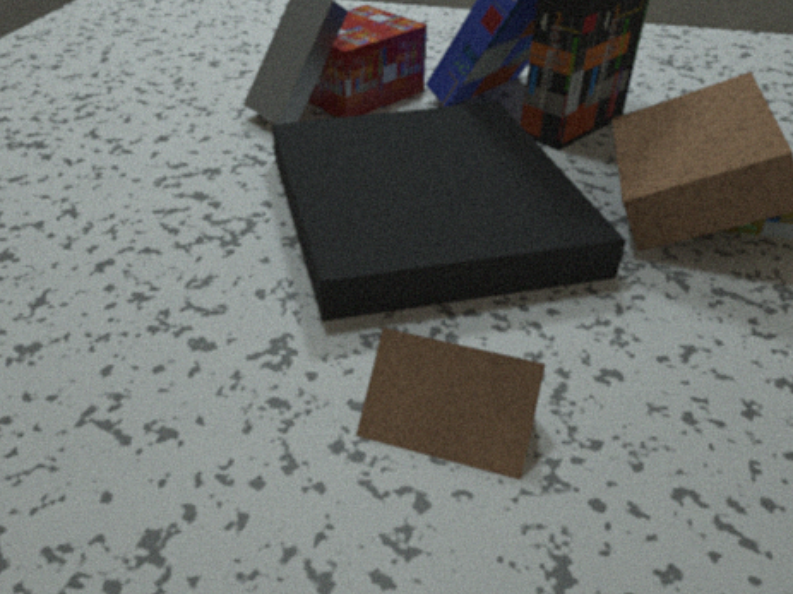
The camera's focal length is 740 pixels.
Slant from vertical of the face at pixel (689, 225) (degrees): 0 deg
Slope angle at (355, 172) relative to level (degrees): 0 deg
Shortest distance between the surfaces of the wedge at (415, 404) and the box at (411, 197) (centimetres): 5.2 cm
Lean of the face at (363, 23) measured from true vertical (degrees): 90 deg
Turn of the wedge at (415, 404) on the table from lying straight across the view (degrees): 17 deg
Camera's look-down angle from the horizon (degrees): 38 deg
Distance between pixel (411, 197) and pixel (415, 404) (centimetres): 16.7 cm
